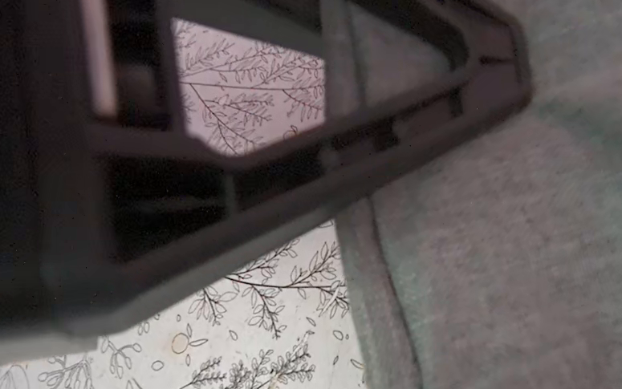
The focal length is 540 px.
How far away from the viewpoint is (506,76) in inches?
3.95

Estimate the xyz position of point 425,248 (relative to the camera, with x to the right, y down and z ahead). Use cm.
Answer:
(2.2, 0.9, 9.8)

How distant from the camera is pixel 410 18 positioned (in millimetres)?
104

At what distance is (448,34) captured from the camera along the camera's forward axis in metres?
0.103

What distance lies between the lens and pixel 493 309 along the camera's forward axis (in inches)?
3.54

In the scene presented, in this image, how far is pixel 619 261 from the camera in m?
0.089

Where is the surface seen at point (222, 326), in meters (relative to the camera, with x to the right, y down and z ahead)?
(-0.038, 0.055, 0.243)

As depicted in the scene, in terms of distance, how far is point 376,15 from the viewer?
0.112 metres

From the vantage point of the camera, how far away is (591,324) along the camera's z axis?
86 millimetres

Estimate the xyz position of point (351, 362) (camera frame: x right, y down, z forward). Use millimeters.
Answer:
(16, 63, 209)

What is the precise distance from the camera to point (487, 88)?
0.098 metres

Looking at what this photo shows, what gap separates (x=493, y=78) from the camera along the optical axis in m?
0.099
